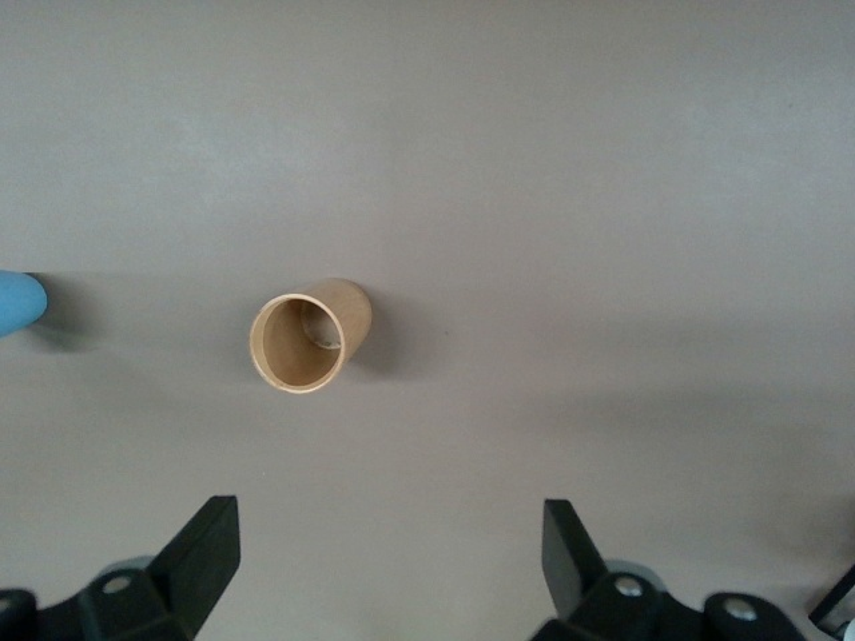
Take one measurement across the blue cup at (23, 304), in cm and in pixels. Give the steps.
Actual span ≈ 5.4 cm
Endpoints: (23, 274), (23, 326)
Span in the image = 326 − 274 = 52 px
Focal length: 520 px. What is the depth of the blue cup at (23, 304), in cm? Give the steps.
Distance = focal length × actual span / span in the image = 520 × 5.4 / 52 = 54.0 cm
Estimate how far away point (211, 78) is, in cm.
49.4
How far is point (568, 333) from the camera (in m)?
0.522
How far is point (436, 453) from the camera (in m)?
0.558
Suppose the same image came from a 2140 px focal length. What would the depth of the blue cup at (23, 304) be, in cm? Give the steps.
Distance = focal length × actual span / span in the image = 2140 × 5.4 / 52 = 222.2 cm
